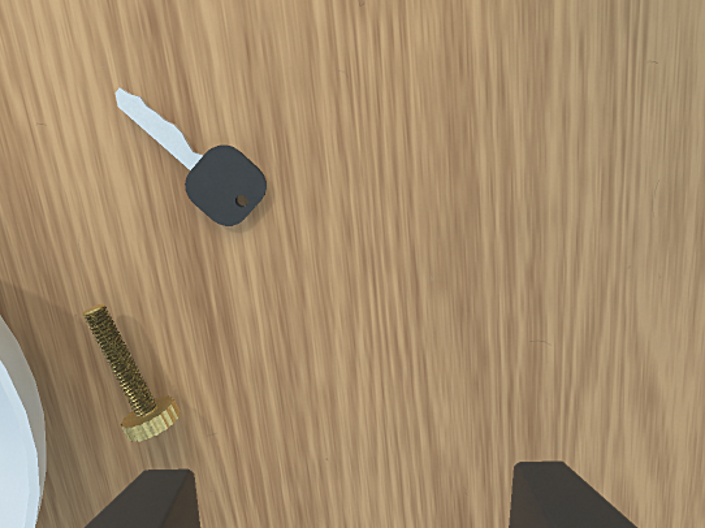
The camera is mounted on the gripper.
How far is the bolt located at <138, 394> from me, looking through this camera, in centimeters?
About 20.5cm from the camera.
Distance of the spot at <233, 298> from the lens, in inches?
Roughly 8.2in from the viewpoint.
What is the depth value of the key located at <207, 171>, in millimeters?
About 193mm.
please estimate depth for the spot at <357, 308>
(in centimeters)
I'd say 20.7cm.
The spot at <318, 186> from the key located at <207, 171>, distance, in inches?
Just about 1.4in.
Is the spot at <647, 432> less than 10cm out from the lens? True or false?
false
